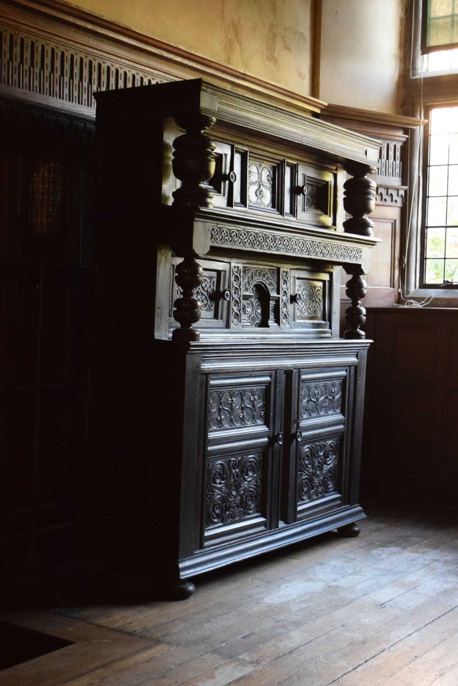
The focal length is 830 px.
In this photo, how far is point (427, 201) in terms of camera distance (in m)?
6.19

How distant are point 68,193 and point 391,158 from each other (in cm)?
293

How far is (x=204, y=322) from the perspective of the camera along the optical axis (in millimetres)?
4055

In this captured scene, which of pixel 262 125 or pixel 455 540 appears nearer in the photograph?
pixel 262 125

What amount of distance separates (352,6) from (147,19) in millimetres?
2070

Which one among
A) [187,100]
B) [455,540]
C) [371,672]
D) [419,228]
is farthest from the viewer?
[419,228]

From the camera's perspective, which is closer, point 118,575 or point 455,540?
point 118,575

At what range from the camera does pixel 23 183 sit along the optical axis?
147 inches

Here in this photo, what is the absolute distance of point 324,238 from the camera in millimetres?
4461

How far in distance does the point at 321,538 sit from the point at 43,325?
2.00m

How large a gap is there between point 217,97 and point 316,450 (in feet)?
6.39

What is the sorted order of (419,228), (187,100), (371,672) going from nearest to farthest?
(371,672), (187,100), (419,228)

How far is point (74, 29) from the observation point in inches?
155

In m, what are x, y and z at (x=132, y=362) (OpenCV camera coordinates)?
(-0.44, 0.09, 3.79)

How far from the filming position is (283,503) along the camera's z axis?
14.0 ft

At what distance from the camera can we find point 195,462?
3.68 metres

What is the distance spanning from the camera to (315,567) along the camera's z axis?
411 centimetres

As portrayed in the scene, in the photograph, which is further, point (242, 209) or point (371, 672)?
point (242, 209)

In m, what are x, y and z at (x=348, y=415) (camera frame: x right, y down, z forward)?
(0.68, 0.41, 4.75)

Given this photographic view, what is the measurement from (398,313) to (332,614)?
2.75 metres

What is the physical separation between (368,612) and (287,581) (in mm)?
504

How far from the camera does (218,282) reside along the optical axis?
4145mm

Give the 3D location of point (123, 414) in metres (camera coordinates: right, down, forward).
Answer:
(-0.48, 0.33, 3.81)
